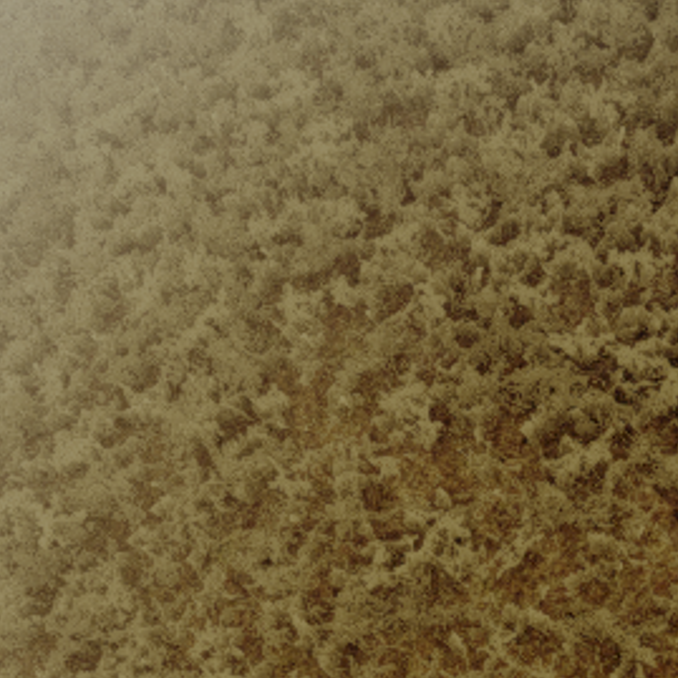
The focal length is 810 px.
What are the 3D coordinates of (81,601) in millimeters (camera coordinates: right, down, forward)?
(-2453, 2515, 7190)

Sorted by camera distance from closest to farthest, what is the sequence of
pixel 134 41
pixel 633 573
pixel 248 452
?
pixel 633 573 → pixel 248 452 → pixel 134 41

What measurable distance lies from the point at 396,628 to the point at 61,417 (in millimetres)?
4602

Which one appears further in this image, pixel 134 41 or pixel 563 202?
pixel 134 41

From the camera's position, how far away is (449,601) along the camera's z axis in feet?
23.1

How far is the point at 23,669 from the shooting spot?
769 cm

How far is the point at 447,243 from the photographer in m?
9.00

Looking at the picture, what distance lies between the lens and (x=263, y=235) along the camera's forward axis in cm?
956

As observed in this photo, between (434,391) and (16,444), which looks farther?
(16,444)

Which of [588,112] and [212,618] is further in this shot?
[588,112]

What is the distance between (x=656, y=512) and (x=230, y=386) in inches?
154

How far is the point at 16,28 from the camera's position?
13.4 meters

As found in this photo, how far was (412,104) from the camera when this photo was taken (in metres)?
10.1

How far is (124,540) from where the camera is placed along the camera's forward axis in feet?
26.8

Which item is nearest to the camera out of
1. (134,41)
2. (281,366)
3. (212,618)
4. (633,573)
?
(633,573)

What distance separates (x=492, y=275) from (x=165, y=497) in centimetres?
386

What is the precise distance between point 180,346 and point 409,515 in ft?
10.2

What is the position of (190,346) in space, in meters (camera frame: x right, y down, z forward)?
(-1.64, 0.10, 8.59)

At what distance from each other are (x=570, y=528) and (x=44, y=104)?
31.2 ft

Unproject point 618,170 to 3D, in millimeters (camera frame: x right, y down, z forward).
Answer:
(2594, -1589, 8900)

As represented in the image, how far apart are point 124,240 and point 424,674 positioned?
643cm

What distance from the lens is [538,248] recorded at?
8178mm

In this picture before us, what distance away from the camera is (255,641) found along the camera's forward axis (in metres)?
7.26
